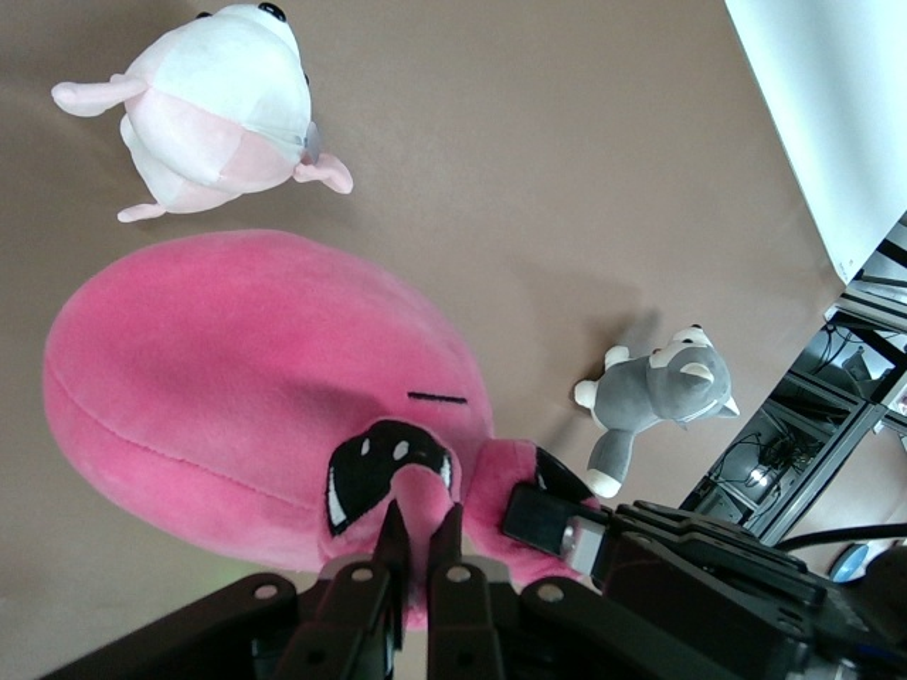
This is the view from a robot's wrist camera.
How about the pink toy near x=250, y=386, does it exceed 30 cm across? No
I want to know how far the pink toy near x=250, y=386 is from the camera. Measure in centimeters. Depth: 22.1 cm.
